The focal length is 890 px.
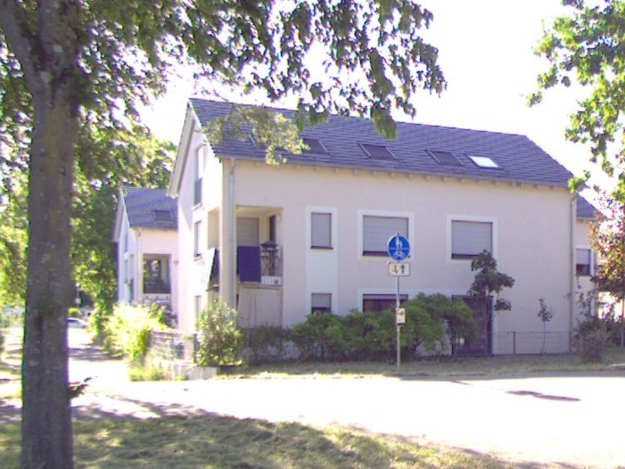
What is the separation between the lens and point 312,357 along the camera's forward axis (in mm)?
29754

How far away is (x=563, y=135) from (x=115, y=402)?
11.4 m

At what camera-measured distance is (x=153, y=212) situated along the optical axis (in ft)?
193

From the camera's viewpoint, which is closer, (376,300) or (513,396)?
(513,396)

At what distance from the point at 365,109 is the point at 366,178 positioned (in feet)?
83.4

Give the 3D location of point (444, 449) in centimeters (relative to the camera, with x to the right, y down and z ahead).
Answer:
(132, 208, 874)

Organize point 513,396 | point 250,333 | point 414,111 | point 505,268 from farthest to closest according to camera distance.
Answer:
point 505,268 > point 250,333 > point 513,396 > point 414,111

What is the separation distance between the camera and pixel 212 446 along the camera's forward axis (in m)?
8.93

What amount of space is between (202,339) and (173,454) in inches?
826

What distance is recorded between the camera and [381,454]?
832 centimetres

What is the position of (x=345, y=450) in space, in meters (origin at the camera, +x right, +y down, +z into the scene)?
(0.32, 2.04, 8.66)

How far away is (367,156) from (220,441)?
25.2m

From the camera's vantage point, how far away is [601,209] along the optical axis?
3956cm

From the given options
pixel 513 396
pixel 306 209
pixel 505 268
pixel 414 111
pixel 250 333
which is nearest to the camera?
pixel 414 111

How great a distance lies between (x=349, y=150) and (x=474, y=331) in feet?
26.9

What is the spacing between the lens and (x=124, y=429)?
10620 millimetres

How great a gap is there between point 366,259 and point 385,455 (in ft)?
82.0

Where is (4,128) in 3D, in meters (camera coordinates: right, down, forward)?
(-6.47, -2.13, 21.05)

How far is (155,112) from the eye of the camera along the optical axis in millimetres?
21728

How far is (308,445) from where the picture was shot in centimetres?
908

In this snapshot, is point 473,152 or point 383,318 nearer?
point 383,318

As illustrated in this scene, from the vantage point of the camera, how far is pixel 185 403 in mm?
14190

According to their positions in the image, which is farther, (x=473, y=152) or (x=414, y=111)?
(x=473, y=152)
